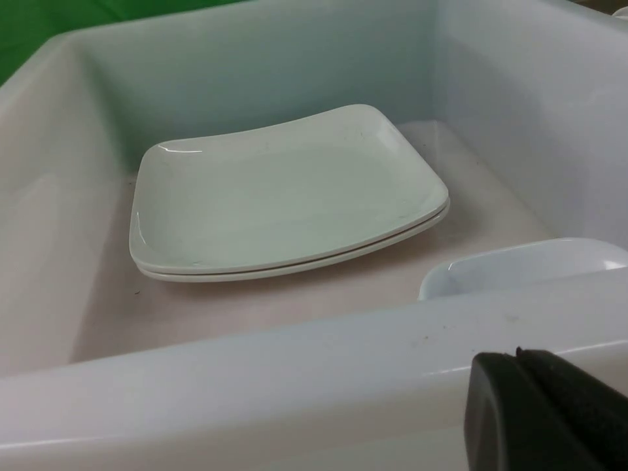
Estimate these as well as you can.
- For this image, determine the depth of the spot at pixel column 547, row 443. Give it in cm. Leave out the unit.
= 8.7
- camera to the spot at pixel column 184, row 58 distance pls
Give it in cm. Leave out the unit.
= 56.9
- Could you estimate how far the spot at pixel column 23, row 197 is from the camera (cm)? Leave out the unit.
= 36.5
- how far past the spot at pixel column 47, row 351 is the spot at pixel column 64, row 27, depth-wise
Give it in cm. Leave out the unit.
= 19.7
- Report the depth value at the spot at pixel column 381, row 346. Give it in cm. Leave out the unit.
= 15.6
